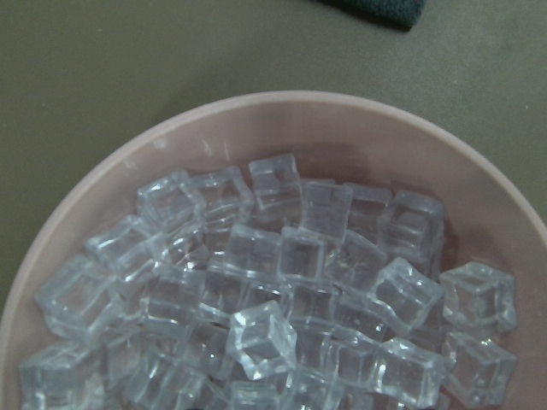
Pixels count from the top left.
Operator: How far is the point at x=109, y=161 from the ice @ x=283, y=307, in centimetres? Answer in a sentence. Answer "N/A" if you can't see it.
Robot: The straight-line distance between the point at x=109, y=161 and the ice @ x=283, y=307 is 9.6 cm.
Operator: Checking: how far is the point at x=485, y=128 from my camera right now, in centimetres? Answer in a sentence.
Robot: In camera coordinates, the point at x=485, y=128 has a depth of 23.7 cm.
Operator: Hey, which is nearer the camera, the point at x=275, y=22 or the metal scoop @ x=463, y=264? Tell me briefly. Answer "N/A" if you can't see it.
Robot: N/A
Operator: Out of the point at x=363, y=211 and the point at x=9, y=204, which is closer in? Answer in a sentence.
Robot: Measured from the camera, the closer of the point at x=363, y=211 and the point at x=9, y=204 is the point at x=363, y=211.
